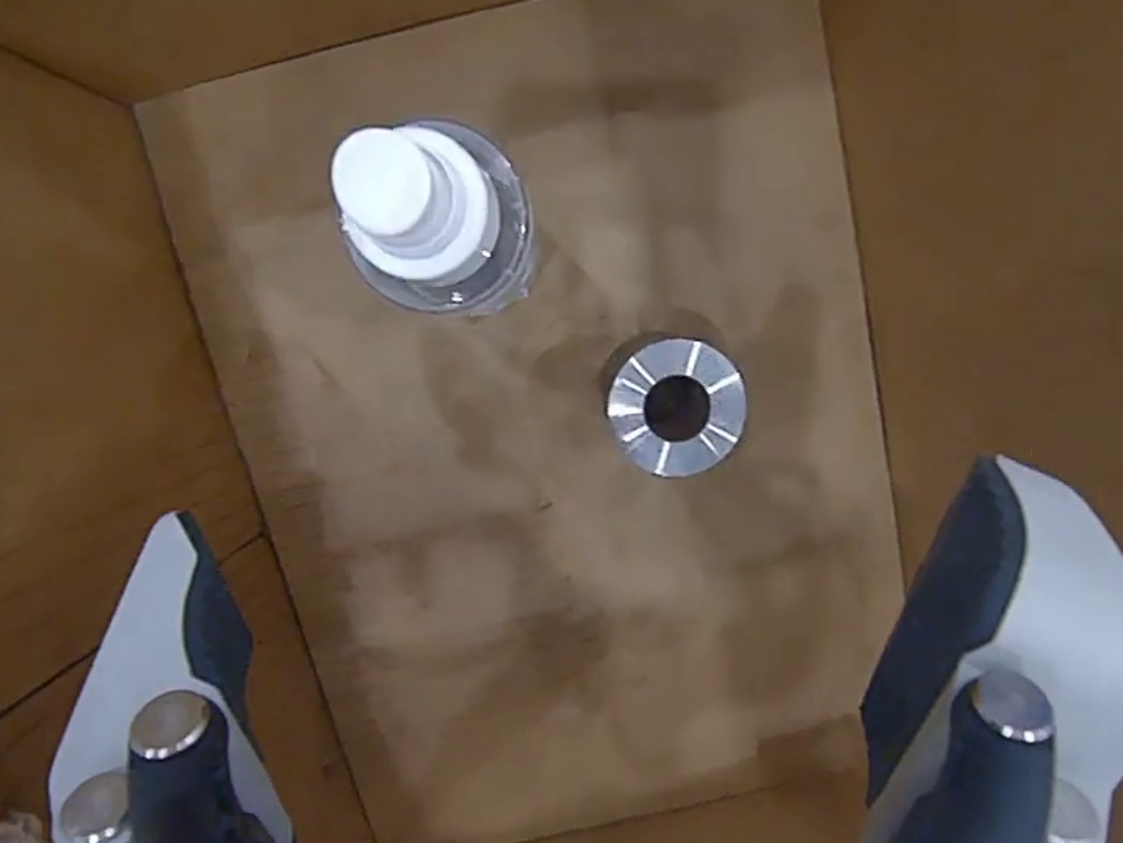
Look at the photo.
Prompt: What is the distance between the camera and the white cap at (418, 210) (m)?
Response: 0.12m

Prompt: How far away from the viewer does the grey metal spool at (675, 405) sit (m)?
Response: 0.22m

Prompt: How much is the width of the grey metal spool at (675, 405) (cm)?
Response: 4cm

